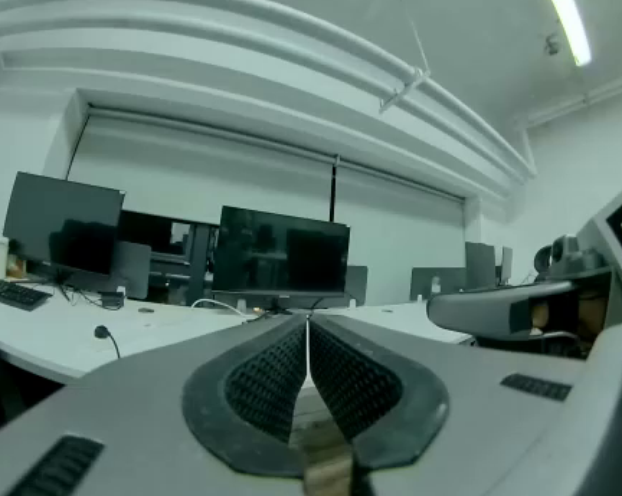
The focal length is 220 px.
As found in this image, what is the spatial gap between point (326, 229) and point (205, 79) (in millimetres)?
1086

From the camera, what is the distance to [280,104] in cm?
114.9

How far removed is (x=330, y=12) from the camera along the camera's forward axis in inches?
45.55

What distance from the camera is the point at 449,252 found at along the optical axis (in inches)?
82.71

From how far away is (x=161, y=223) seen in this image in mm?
1110

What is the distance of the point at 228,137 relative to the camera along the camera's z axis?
1.176m

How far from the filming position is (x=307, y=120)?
3.923 ft

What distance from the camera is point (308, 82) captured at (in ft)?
3.507

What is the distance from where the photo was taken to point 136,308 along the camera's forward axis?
72.0cm

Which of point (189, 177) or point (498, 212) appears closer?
point (189, 177)

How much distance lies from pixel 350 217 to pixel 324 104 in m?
0.809

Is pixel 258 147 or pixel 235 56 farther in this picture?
pixel 258 147

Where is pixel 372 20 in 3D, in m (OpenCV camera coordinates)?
(0.563, -1.909, 1.220)

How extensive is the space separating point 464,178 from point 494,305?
250.5 centimetres

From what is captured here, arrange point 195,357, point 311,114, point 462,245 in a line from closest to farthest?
point 195,357, point 311,114, point 462,245

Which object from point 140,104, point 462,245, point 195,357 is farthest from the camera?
point 462,245

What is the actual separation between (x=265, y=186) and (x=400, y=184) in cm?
120.5

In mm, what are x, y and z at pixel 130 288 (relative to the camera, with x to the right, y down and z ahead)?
(-765, 200, 771)

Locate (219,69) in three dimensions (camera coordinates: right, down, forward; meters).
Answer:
(-0.494, -0.949, 0.870)

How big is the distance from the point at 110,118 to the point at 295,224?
4.333 ft

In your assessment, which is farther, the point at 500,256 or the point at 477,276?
the point at 500,256

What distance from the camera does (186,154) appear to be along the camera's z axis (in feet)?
3.579

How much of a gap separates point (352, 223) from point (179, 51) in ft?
5.129
